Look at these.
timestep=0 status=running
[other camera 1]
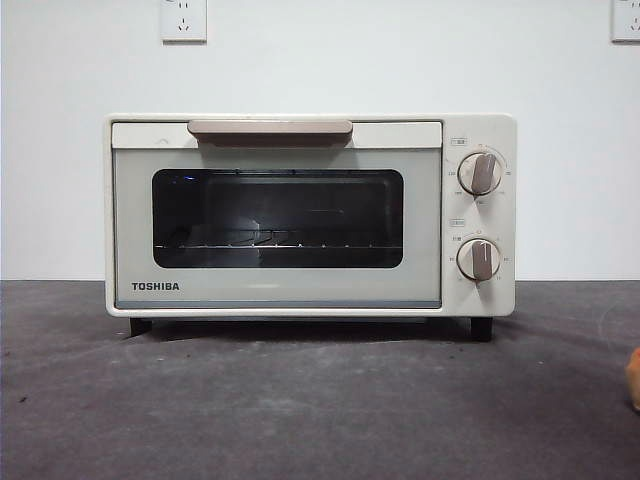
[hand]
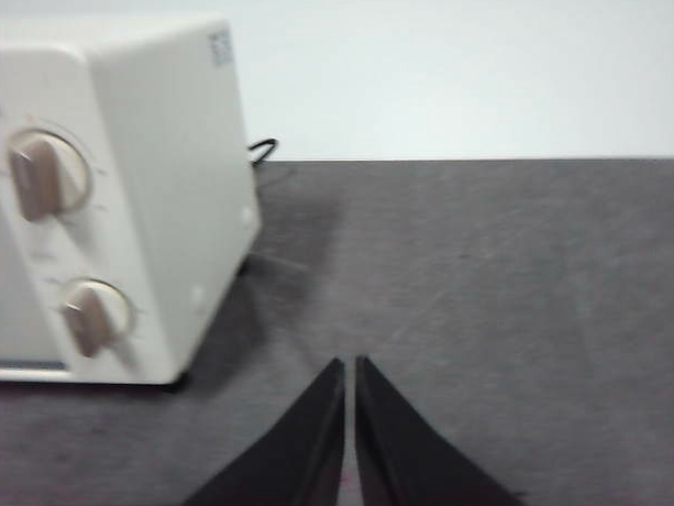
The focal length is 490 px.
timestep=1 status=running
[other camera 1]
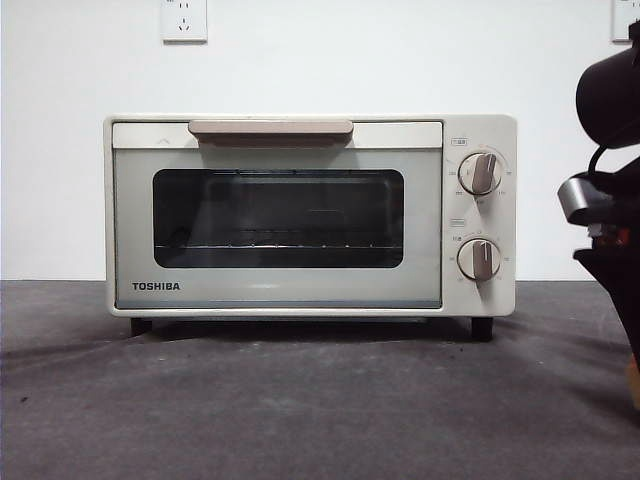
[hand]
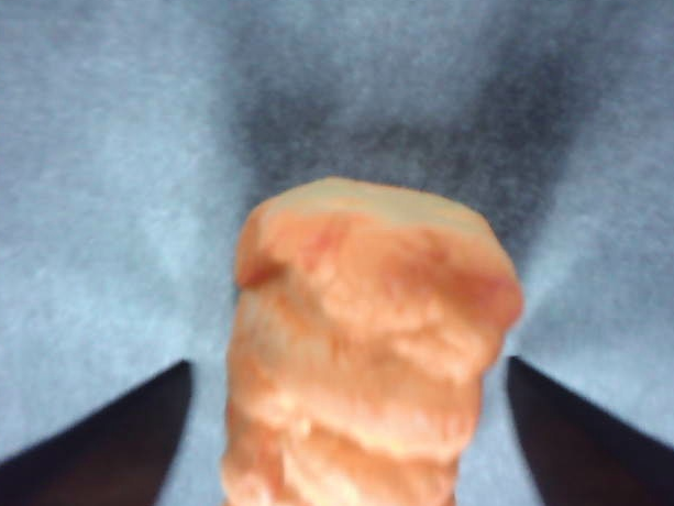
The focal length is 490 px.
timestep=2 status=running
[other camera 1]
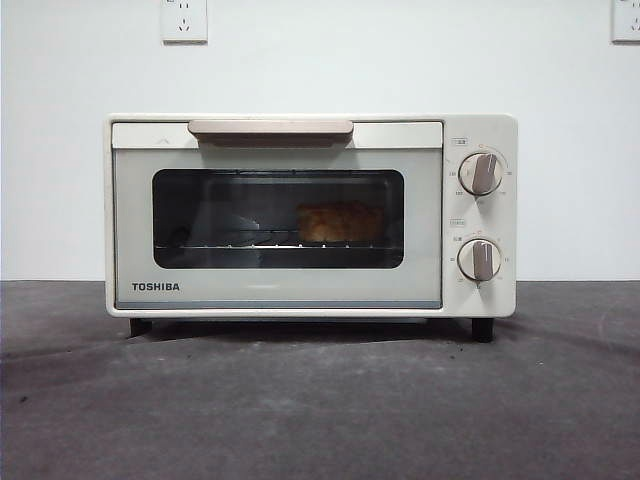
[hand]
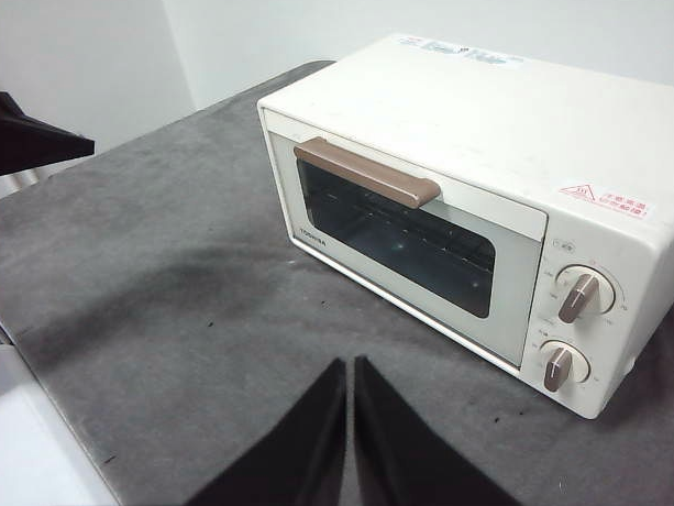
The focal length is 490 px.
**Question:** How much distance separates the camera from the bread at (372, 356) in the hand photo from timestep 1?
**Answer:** approximately 3.4 in

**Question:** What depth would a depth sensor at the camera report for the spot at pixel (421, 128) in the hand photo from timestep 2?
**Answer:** approximately 15.6 in

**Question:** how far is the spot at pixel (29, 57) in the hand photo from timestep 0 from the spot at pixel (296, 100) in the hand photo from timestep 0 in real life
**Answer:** approximately 19.2 in

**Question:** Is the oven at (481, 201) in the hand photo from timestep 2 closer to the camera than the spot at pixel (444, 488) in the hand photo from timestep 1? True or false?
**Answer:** false

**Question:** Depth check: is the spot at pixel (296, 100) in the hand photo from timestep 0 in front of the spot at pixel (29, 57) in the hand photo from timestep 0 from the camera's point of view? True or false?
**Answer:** false

